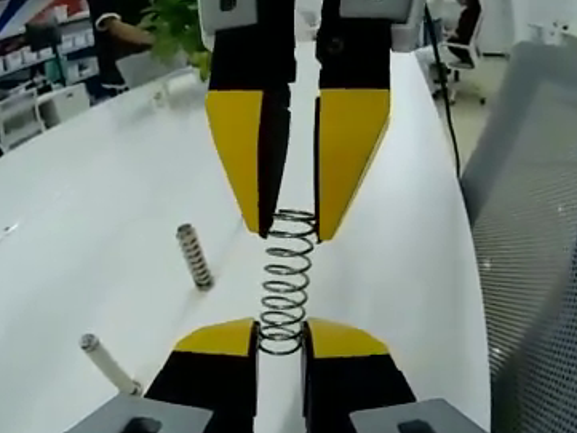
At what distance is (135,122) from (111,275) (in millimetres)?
616

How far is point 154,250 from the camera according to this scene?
0.318 m

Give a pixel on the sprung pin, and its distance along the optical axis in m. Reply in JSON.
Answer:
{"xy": [195, 254], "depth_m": 0.254}

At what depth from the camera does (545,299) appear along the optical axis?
0.630ft

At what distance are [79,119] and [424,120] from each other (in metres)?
1.095

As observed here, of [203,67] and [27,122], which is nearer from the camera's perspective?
[203,67]

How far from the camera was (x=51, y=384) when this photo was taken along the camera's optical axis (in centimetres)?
18.3

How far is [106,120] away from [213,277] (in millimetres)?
821

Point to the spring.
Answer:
(286, 282)

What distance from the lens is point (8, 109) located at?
2017 millimetres

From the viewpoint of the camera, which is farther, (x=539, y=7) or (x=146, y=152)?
(x=539, y=7)

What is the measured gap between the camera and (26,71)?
10.535 ft

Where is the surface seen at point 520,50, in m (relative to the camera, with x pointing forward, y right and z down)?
(0.246, 0.232, -0.154)

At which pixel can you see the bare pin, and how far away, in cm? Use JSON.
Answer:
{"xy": [106, 363], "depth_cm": 16.1}

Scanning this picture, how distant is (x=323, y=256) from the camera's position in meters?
0.280

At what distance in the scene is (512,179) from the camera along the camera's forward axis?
0.895 feet

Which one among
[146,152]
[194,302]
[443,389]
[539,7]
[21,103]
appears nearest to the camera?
[443,389]

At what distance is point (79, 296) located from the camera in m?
0.266

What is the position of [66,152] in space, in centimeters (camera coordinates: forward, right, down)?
(66.9, -52.8, -13.2)

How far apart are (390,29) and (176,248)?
28.2cm
